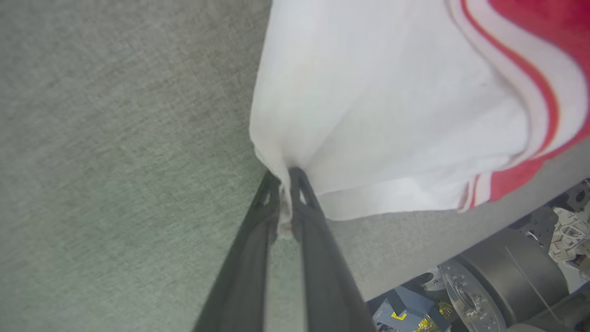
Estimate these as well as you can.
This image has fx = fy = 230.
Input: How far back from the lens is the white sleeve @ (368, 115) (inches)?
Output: 3.8 inches
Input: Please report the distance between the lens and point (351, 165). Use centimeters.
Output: 10.3 centimeters
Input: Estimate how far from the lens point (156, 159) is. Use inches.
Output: 3.6 inches
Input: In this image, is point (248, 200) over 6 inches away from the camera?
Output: No
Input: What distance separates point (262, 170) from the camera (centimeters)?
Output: 9.9 centimeters
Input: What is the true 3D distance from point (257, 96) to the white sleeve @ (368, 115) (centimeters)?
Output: 4.8 centimeters
